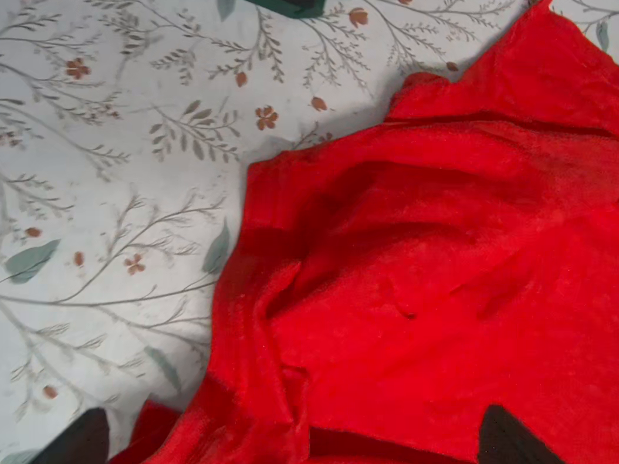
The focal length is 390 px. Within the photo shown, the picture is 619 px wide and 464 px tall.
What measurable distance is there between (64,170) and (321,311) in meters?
0.18

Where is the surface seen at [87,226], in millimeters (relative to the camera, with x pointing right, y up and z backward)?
(-138, 3, -240)

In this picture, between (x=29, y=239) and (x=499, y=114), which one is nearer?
(x=29, y=239)

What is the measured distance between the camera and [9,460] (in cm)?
22.0

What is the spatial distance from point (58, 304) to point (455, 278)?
236 mm

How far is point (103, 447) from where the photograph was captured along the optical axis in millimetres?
93

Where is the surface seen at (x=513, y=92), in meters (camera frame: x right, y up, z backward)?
(0.157, 0.101, -0.307)

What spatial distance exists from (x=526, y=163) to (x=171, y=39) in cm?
24.8

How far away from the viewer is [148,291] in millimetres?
243

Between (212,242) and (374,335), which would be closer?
(374,335)

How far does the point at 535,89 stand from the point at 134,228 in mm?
313

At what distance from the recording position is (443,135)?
25.4cm

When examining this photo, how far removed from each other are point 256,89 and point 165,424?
205 mm

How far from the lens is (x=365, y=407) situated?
0.851 feet

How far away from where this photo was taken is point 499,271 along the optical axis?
0.28m

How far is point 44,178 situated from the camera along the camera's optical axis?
0.24m

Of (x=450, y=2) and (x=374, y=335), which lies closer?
(x=374, y=335)

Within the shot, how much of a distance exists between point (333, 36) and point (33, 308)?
0.26 meters

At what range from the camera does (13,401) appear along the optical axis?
223 mm

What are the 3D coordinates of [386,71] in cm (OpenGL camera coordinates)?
(5.8, 11.3, -29.2)

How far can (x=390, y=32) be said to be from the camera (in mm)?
297
